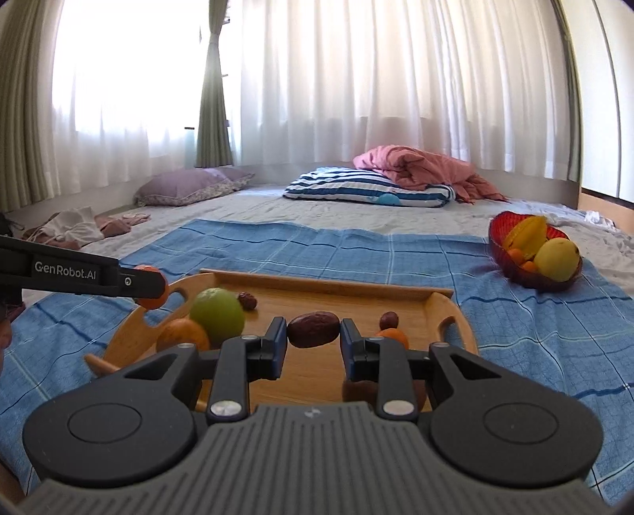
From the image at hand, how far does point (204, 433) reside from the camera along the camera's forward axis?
0.165ft

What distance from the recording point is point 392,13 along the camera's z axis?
128.4cm

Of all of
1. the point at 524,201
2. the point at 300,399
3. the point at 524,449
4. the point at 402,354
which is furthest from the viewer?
the point at 524,201

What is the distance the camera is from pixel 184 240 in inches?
25.04

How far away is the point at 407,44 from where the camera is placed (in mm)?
1329

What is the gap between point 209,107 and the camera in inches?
61.51

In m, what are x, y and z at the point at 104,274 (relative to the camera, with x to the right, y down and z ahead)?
(-0.103, 0.011, 0.119)

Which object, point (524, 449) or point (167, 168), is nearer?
point (524, 449)

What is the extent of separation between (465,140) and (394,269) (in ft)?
4.389

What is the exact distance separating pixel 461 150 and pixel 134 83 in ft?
5.881

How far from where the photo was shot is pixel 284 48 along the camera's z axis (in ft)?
4.897

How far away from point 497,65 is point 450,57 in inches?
11.89

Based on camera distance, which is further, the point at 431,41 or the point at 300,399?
the point at 431,41

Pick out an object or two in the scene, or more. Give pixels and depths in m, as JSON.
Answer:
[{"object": "star fruit", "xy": [527, 236], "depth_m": 0.447}, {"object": "green apple", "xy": [217, 315], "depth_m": 0.278}, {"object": "yellow fruit", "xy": [557, 260], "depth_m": 0.368}, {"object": "orange fruit", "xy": [183, 335], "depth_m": 0.236}, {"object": "red bowl", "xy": [515, 273], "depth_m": 0.420}, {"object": "brown date", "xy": [314, 329], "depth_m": 0.141}]

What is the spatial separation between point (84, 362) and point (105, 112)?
1.261 m

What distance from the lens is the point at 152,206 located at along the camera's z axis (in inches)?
51.02

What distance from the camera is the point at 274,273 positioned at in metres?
0.491

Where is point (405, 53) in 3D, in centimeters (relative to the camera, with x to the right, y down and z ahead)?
(52.6, -113.7, 135.4)
